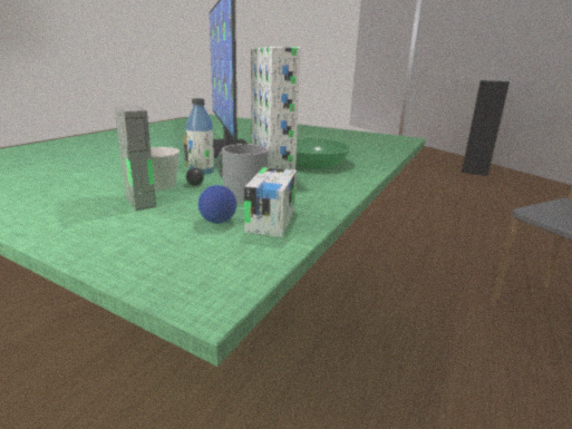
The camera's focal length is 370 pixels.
The distance between the lens and the box at x=270, y=202 is 0.580 meters.
Along the camera's viewing axis, pixel x=416, y=208 is 2.801 meters out.
Of the mug at x=241, y=166 and the monitor at x=225, y=68, the camera is farther from the monitor.
The estimated depth of pixel x=242, y=358 from the camera is 1.380 meters.
Given pixel x=2, y=402 and pixel x=232, y=76, the farther one from the lens is pixel x=2, y=402.
